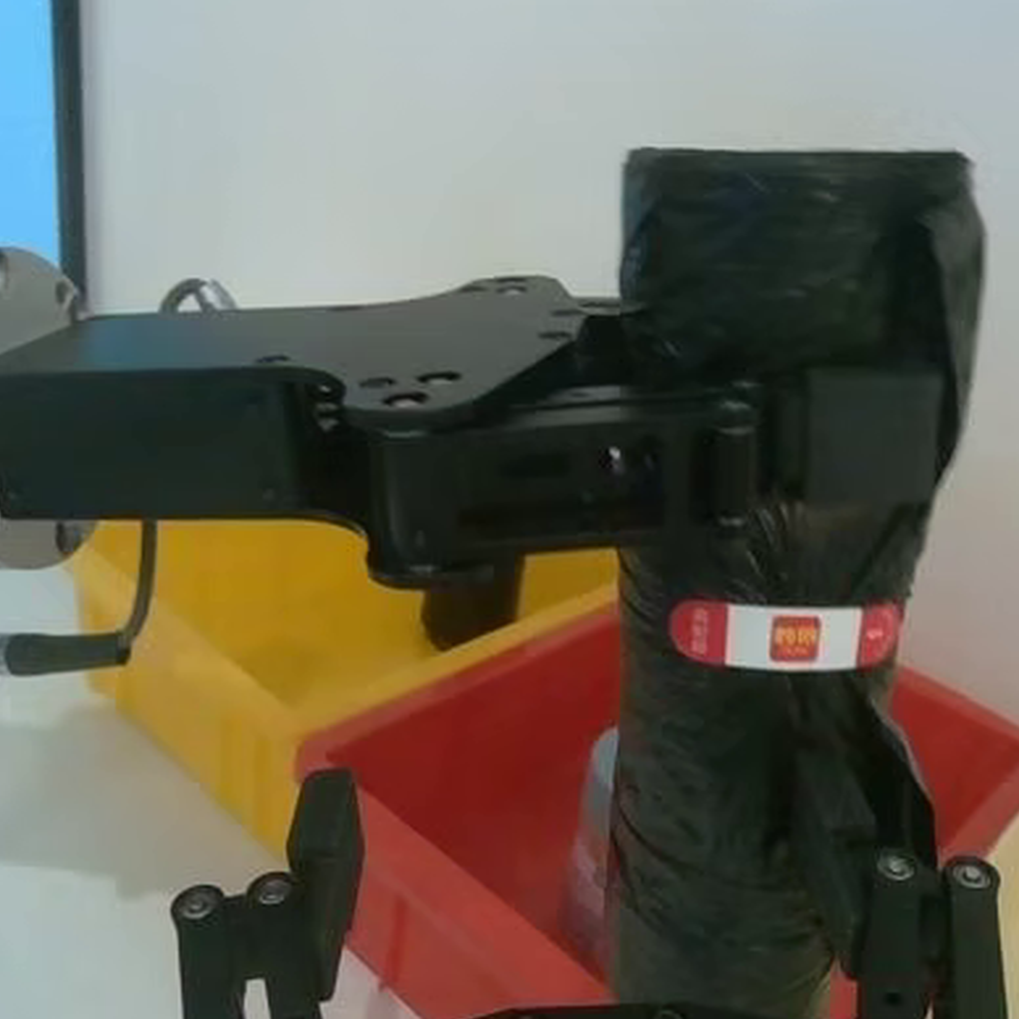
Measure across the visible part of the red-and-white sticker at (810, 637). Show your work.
Physical size ≈ 3.5 cm
Opposite edges: (670, 635), (896, 639)
Size in pixels = √((896 - 670)² + (639 - 635)²) = 226 px
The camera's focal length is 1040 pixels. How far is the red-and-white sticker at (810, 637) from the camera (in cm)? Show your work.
Distance = focal length · physical size / size in pixels = 1040 · 3.5 / 226 = 16.1 cm
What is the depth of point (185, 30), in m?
0.746
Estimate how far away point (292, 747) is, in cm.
33.8
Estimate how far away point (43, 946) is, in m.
0.332
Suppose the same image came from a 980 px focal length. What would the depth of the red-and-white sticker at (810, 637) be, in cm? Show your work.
Distance = focal length · physical size / size in pixels = 980 · 3.5 / 226 = 15.2 cm
